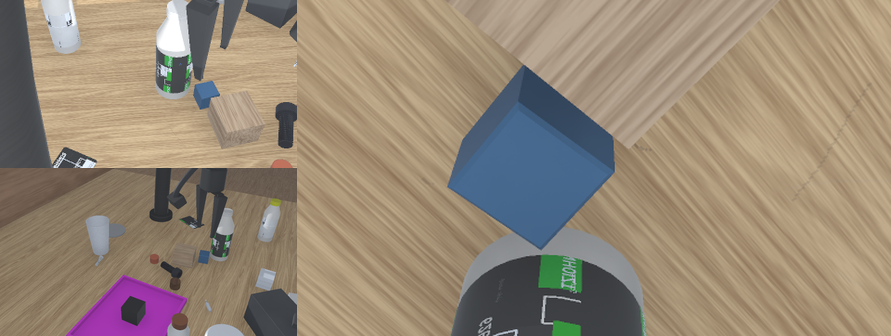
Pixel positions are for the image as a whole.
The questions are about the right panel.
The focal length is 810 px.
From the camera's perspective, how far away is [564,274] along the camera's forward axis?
21.4 centimetres

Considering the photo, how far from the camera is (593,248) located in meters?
0.231

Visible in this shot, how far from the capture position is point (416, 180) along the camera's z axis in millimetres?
228

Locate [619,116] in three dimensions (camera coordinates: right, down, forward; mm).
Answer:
(5, -11, 172)

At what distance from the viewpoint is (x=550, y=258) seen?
0.220 metres

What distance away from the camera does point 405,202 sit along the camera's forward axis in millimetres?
231

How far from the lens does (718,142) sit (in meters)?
0.223

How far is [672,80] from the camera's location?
0.168 metres

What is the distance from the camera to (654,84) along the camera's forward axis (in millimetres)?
168

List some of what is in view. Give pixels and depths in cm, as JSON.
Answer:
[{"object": "block", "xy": [532, 159], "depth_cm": 19.2}]
